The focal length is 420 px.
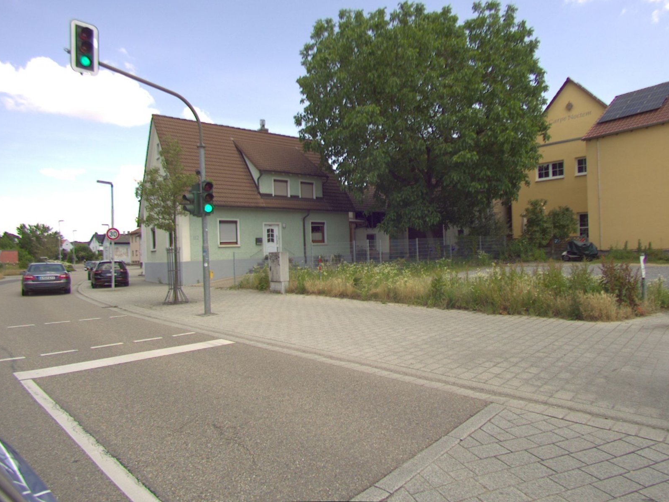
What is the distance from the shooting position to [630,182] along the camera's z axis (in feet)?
71.1

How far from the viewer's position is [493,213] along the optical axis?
1055 inches

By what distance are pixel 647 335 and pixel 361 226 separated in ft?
92.2

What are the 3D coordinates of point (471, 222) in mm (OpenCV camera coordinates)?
(9038, -1846, 27472)

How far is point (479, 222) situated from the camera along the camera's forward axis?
32015 millimetres

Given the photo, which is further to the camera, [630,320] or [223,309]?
[223,309]

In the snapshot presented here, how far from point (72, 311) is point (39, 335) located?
15.5ft

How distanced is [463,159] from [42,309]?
17.8 meters

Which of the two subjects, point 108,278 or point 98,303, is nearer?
point 98,303

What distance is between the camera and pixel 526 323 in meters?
8.14

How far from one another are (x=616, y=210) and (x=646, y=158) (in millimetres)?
2839

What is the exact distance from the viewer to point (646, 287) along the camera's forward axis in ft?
29.9

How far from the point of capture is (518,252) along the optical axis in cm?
2420

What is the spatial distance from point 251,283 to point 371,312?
9.45 metres

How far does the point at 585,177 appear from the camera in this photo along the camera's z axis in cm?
2833

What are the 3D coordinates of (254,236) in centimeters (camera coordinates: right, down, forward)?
(-466, -84, 2452)

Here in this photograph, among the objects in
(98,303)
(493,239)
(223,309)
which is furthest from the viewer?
(493,239)

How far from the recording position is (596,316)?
8.26 metres

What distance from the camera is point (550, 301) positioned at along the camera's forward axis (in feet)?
29.6

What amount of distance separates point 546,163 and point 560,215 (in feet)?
25.7

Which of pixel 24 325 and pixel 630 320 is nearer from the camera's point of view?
pixel 630 320

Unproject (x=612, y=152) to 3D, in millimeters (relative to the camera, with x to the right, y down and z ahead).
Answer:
(14986, -5164, 22353)

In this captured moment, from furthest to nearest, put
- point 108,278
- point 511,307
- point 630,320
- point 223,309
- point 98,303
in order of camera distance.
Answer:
point 108,278 → point 98,303 → point 223,309 → point 511,307 → point 630,320
